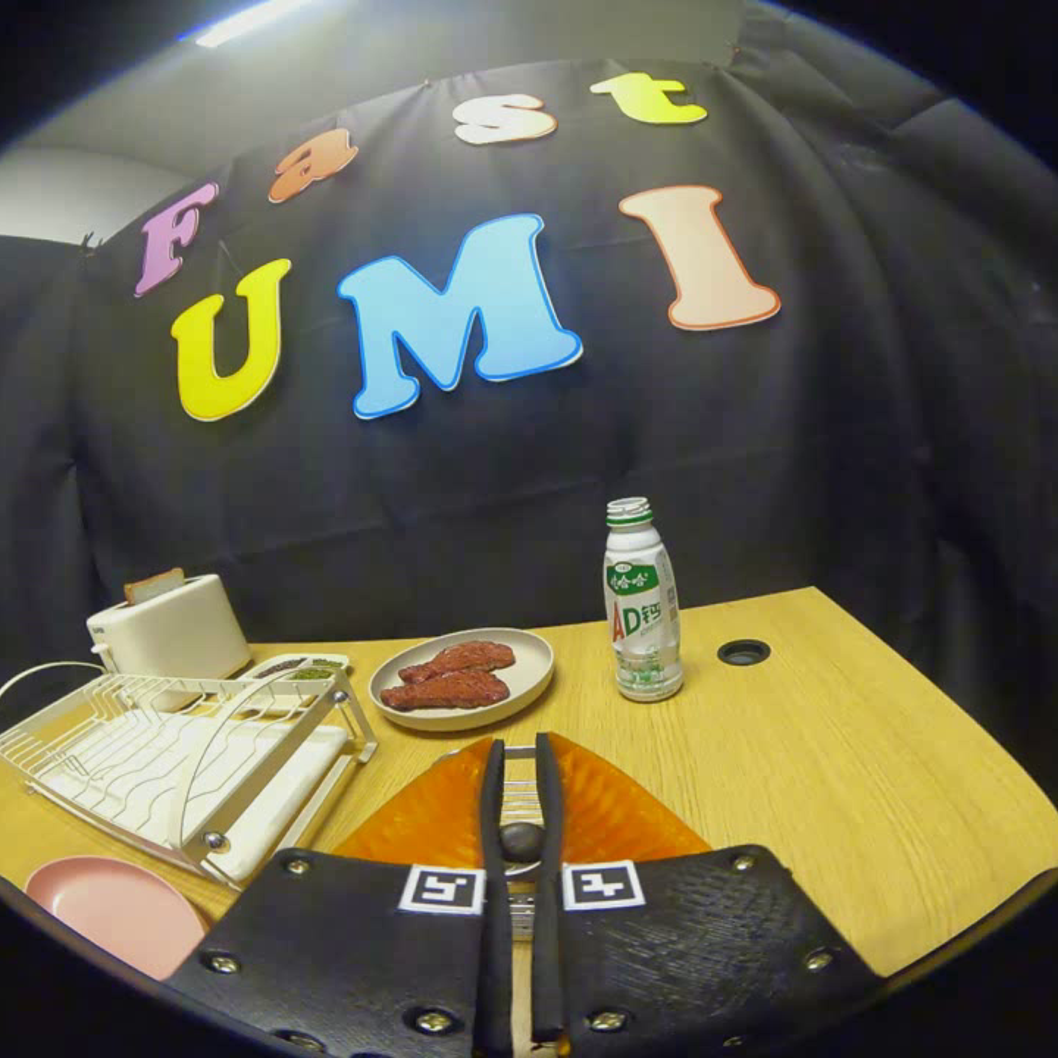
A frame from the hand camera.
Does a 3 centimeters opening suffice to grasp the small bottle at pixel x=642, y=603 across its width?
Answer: No
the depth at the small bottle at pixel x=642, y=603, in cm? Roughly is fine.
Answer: 38 centimeters
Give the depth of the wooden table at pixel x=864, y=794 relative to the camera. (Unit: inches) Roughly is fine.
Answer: 8 inches
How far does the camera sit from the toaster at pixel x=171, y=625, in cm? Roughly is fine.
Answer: 51 centimeters
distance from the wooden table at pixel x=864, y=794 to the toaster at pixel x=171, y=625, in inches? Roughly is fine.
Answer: 30 inches
